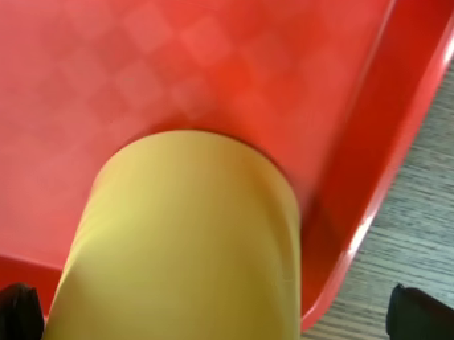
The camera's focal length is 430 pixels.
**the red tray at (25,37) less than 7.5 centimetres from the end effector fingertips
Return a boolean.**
false

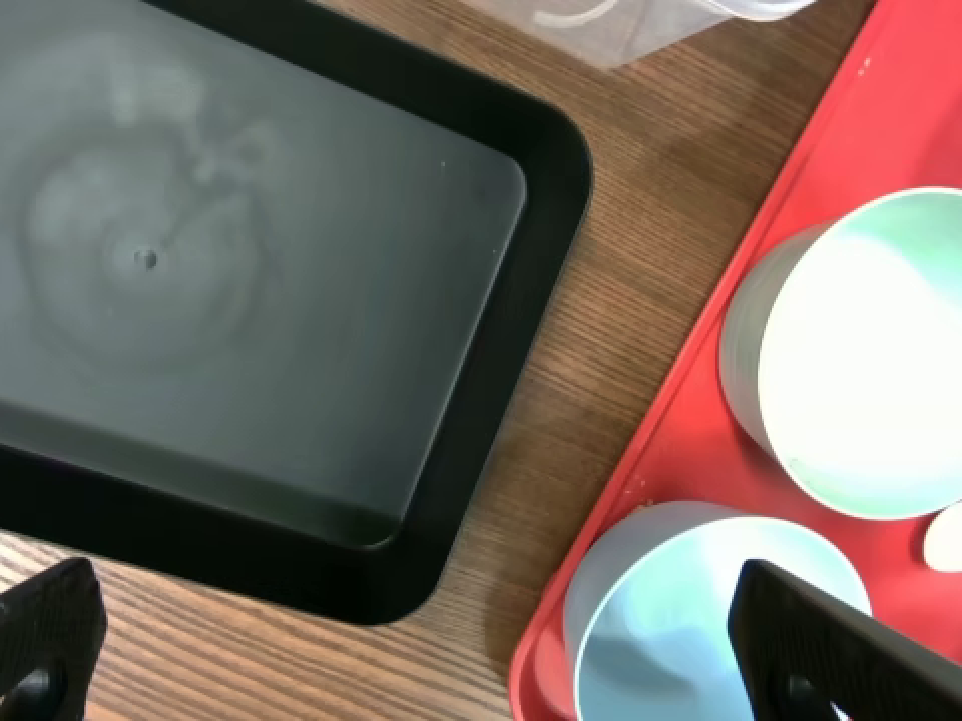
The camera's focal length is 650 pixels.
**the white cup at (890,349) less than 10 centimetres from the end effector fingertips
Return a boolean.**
false

